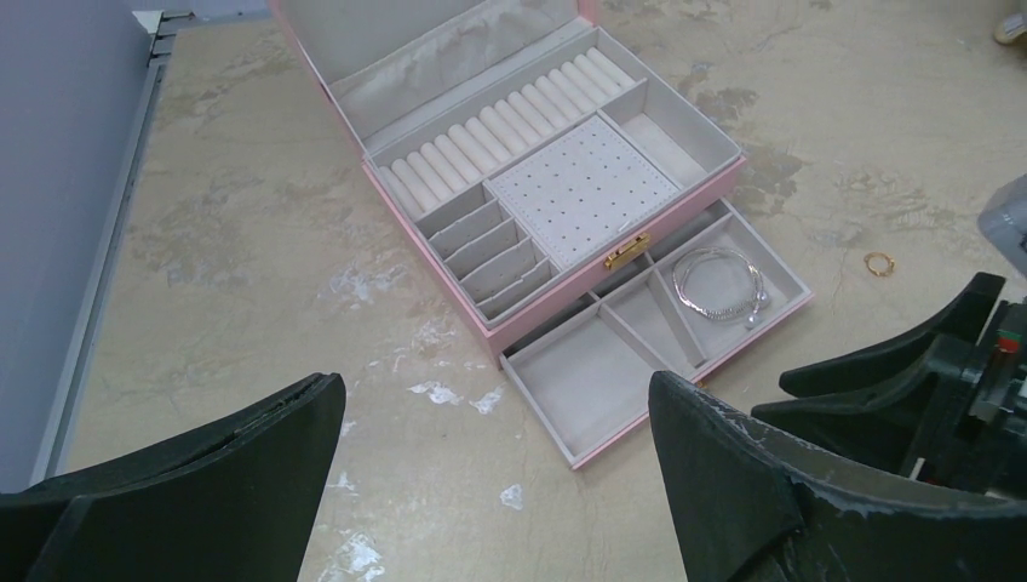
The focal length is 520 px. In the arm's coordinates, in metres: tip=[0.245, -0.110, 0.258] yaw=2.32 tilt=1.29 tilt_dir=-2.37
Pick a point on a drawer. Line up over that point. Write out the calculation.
Drawer: at (625, 334)
Where the gripper would land: (528, 483)
Gap right in the picture ~ 0.073 m
Gap up in the picture ~ 0.102 m
Picture right, in the arm's axes = (cos(yaw), sin(yaw)) = (cos(2.32), sin(2.32)) = (-0.681, 0.732)
Picture up, in the arm's axes = (-sin(yaw), cos(yaw)) = (-0.732, -0.681)
Move = gap right * picture right + gap up * picture up = 0.073 * (-0.681, 0.732) + 0.102 * (-0.732, -0.681) = (-0.124, -0.016) m
New position = tip + move = (0.245, -0.110) + (-0.124, -0.016) = (0.121, -0.126) m
Distance to move = sqrt((-0.124)**2 + (-0.016)**2) = 0.125 m
Already lined up (within 0.02 m)? 0.125 >= 0.02, so no
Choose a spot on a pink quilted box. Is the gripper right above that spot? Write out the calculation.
Pink quilted box: at (550, 169)
Where the gripper would land: (528, 483)
Gap right in the picture ~ 0.020 m
Gap up in the picture ~ 0.209 m
Picture right, in the arm's axes = (cos(yaw), sin(yaw)) = (cos(2.32), sin(2.32)) = (-0.681, 0.732)
Picture up, in the arm's axes = (-sin(yaw), cos(yaw)) = (-0.732, -0.681)
Move = gap right * picture right + gap up * picture up = 0.020 * (-0.681, 0.732) + 0.209 * (-0.732, -0.681) = (-0.167, -0.128) m
New position = tip + move = (0.245, -0.110) + (-0.167, -0.128) = (0.078, -0.238) m
Distance to move = sqrt((-0.167)**2 + (-0.128)**2) = 0.210 m
Lined up (within 0.02 m)? 0.210 >= 0.02, so no
